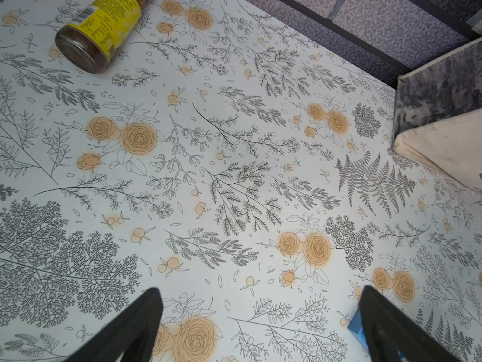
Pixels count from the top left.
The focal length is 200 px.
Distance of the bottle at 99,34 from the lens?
approx. 22.1 centimetres
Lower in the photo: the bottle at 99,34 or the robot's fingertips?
the robot's fingertips
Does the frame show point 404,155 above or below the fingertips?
above
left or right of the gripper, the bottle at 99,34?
left
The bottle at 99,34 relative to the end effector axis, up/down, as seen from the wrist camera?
12.1 centimetres up
